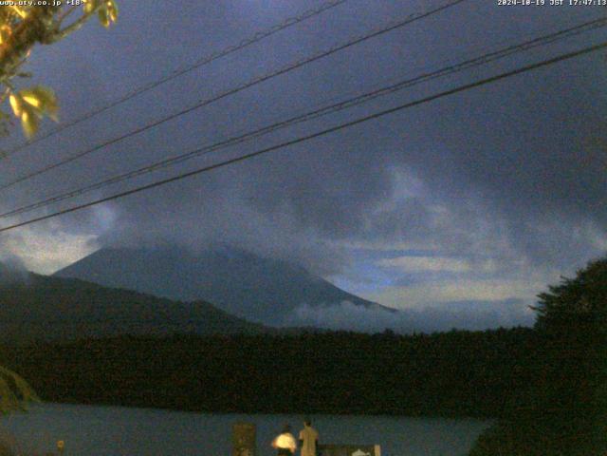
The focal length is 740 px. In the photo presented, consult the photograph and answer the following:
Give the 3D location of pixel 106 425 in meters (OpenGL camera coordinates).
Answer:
(-7.39, -7.39, -27.94)

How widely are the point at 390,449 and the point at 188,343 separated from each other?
1648cm

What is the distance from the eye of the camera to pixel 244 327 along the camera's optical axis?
63625 millimetres

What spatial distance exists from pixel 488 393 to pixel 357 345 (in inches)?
224

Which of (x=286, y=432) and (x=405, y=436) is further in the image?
(x=405, y=436)

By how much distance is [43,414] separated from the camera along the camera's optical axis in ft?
104

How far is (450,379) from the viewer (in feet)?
90.6

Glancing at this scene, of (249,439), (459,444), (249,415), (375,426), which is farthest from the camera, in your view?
(249,415)

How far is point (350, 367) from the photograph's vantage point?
97.9ft

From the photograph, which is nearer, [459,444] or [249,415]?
[459,444]

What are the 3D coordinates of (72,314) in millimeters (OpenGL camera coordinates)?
(-21911, -8234, -70562)

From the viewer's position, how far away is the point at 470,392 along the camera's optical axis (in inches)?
1069

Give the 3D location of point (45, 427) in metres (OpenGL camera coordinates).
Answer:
(-9.22, -7.15, -26.64)

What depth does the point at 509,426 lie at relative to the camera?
516 inches

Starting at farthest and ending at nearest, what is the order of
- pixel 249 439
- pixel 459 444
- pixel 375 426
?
pixel 375 426
pixel 459 444
pixel 249 439

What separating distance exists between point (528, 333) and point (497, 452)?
11.8m

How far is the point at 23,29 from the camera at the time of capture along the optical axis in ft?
15.8

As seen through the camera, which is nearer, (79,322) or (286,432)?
(286,432)

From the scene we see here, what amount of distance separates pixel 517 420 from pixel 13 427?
20.0 meters

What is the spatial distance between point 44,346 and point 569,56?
3562cm

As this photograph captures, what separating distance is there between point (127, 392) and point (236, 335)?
21.4ft

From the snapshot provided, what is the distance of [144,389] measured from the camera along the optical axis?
3469 cm

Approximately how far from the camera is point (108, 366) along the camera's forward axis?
36.0m
